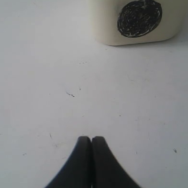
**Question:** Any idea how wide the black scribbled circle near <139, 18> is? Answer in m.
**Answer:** 0.064 metres

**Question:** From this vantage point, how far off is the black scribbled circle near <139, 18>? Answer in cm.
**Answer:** 35.2 centimetres

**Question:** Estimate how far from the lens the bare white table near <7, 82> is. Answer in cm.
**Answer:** 35.0 centimetres

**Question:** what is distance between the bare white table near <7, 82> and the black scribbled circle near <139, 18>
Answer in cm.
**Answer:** 21.9 centimetres

